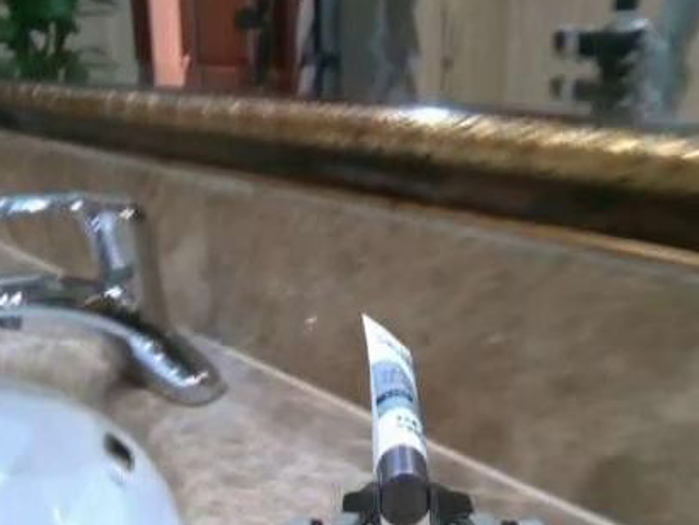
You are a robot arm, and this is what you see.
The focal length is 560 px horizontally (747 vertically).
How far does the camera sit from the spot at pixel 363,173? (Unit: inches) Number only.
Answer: 15.6
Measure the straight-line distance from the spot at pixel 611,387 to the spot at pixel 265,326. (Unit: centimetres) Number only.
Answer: 29.0
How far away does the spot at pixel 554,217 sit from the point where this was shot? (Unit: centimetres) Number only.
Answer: 32.0
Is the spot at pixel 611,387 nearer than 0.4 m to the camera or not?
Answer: Yes
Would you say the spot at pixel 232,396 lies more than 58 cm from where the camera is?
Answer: No
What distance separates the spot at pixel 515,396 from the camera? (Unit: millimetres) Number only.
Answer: 349
